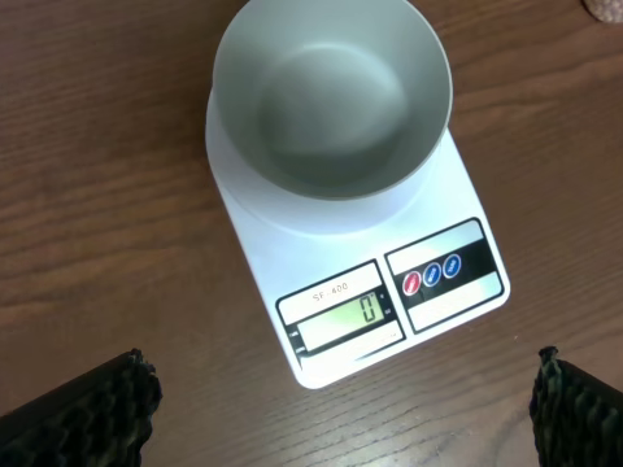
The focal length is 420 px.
In this image, the depth of the surface at (456, 266) is roughly 265 millimetres.
The camera sees the surface at (306, 153) at a depth of 250 millimetres.
Out of the surface at (548, 379) and the surface at (578, 304), closest to the camera is the surface at (548, 379).
